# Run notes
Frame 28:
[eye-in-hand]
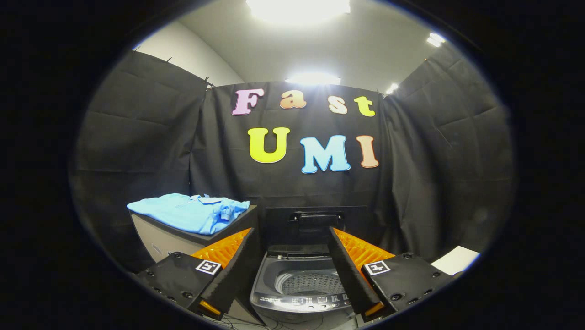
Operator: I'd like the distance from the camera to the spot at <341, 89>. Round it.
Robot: 125 centimeters
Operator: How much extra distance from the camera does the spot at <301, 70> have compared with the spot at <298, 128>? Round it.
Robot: 116 centimeters
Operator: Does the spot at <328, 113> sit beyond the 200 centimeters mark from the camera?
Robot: nope
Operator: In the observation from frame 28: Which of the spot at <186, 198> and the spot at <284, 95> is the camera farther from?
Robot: the spot at <284, 95>
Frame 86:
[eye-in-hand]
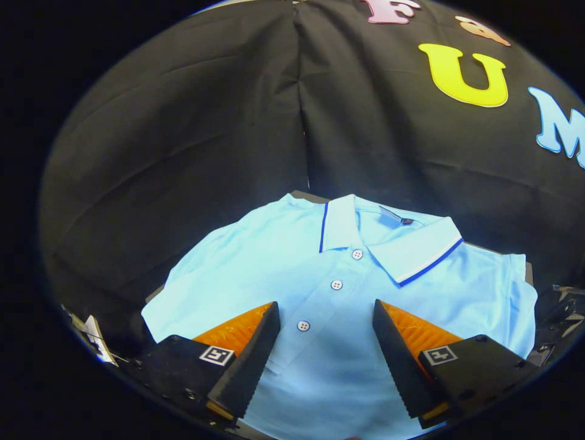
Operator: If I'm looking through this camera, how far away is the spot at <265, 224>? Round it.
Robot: 27 centimeters
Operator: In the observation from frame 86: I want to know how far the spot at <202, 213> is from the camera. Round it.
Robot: 67 centimeters
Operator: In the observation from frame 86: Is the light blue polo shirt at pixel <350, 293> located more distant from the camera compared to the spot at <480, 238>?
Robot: nope
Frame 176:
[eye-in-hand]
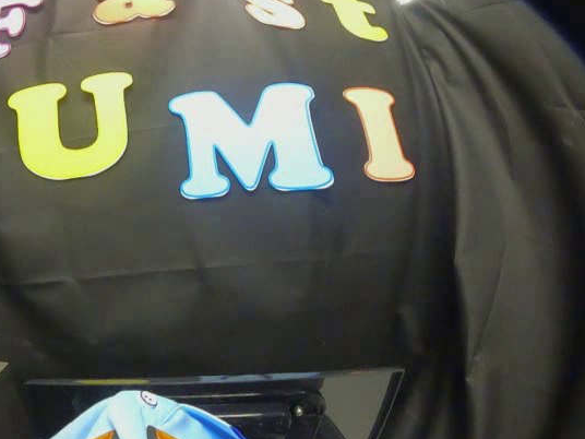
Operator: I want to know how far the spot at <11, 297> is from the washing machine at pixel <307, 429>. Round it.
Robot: 84 centimeters
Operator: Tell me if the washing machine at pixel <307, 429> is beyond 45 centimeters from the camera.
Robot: nope
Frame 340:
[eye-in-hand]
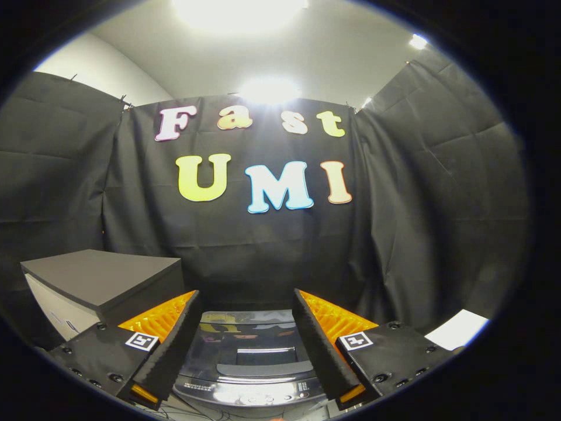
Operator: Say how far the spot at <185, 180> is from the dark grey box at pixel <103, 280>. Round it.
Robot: 90 centimeters
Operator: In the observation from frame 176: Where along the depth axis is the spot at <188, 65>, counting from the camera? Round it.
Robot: 83 centimeters
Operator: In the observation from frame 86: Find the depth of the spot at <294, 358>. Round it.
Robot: 11 centimeters
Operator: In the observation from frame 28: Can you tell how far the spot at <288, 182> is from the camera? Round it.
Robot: 108 centimeters
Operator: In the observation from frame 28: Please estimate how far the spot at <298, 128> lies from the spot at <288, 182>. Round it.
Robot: 49 centimeters
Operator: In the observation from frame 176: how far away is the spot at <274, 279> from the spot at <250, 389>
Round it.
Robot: 59 centimeters
